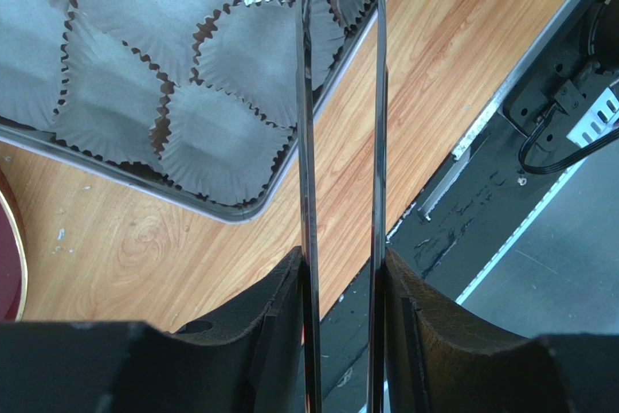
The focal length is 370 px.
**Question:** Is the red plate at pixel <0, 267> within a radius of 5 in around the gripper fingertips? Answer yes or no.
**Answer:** No.

